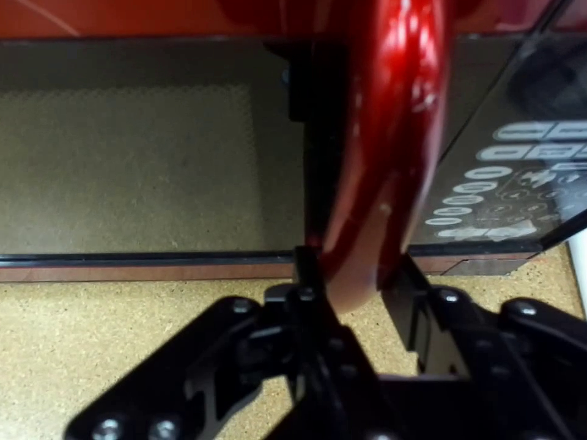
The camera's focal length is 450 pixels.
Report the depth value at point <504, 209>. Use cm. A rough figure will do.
23 centimeters
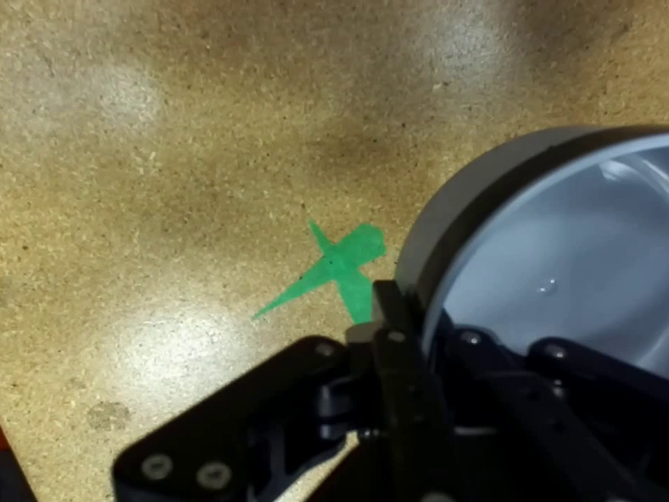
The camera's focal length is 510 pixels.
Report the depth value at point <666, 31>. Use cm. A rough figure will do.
25 centimeters
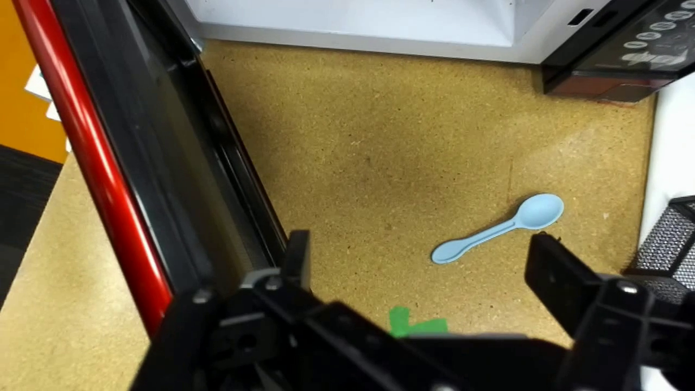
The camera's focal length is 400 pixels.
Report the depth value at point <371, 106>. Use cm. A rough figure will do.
42 centimeters
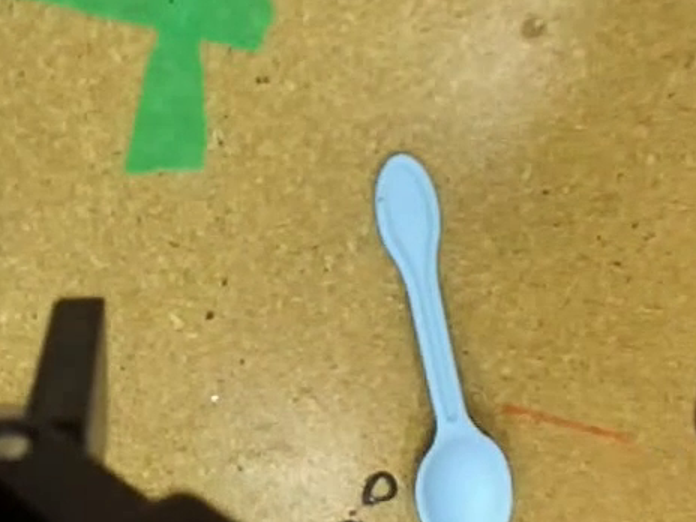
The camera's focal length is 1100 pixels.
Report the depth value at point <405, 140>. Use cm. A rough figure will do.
33 centimeters
